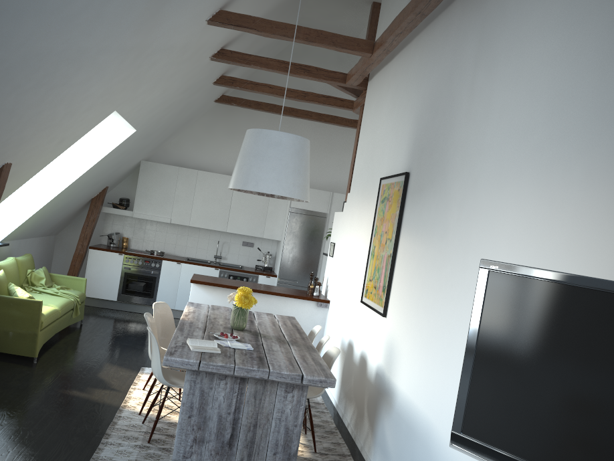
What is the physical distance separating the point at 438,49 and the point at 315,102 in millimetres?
3897

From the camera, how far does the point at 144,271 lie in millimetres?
9062

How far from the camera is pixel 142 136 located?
7.94 m

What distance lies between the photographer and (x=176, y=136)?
975 cm

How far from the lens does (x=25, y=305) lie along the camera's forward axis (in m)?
5.72

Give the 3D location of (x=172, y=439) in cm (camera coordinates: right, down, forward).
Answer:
(-101, 156, 439)

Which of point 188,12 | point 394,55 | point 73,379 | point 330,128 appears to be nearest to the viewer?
point 188,12

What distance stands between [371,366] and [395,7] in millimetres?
3727

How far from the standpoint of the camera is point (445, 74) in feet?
14.2

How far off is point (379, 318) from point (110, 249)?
215 inches

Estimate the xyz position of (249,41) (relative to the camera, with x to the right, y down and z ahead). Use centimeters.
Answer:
(-74, -244, 765)

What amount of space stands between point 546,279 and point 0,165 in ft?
14.9

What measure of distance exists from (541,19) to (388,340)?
2.55 meters

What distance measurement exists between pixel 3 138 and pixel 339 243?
3.91 meters

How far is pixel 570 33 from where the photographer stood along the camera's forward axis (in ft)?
8.93

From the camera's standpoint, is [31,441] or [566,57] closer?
[566,57]

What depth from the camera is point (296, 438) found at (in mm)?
4082

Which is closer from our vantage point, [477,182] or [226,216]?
[477,182]

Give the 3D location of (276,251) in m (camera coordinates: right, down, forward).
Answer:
(-0.52, 0.37, 10.12)

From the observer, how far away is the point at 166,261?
9147 millimetres

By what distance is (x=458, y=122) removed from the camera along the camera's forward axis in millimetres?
3913

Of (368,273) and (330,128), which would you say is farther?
(330,128)

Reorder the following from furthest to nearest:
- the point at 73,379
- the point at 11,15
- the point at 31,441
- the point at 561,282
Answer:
1. the point at 73,379
2. the point at 31,441
3. the point at 11,15
4. the point at 561,282
